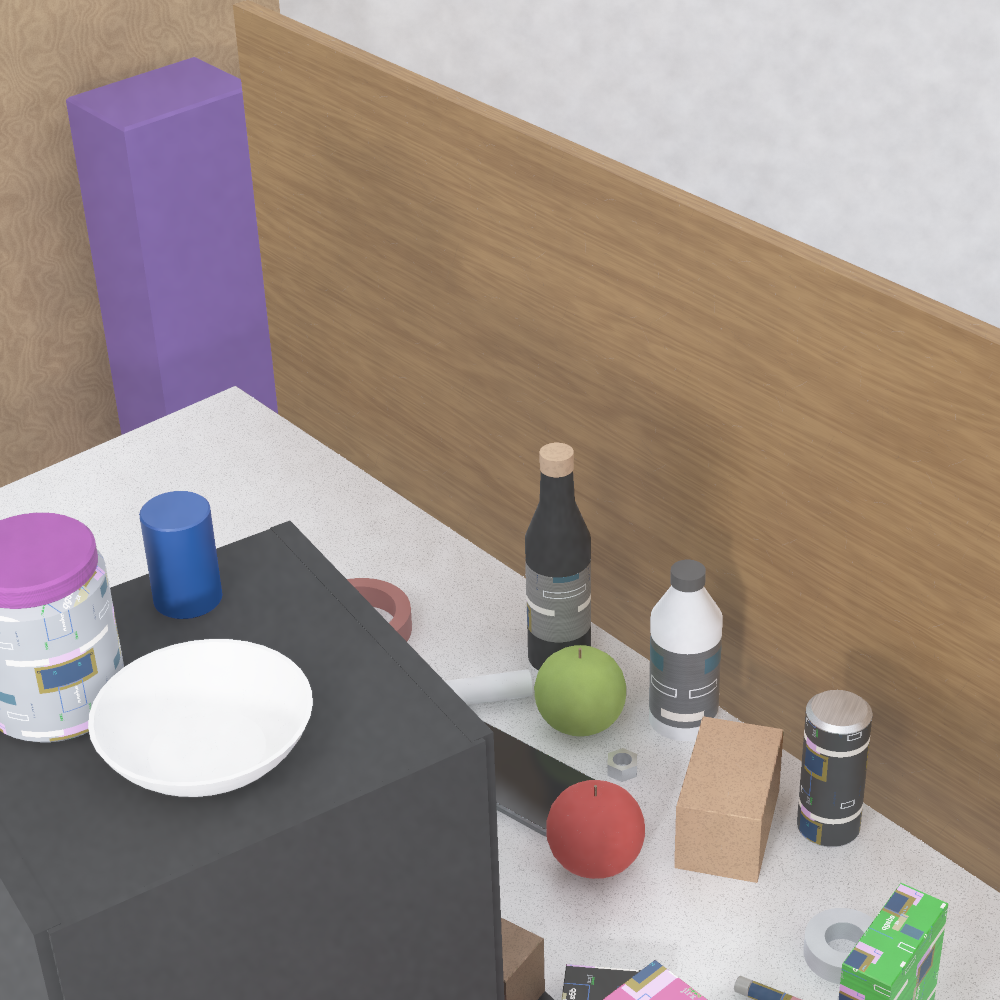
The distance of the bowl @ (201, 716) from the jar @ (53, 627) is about 11 centimeters.
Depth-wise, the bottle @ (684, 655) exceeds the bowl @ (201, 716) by 50 centimeters.
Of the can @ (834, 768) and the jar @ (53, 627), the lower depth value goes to the jar.
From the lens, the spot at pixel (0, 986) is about 122 centimeters away.
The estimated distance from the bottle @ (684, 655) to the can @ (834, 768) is 18 centimeters.
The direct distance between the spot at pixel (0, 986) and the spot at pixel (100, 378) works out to 166 centimeters.
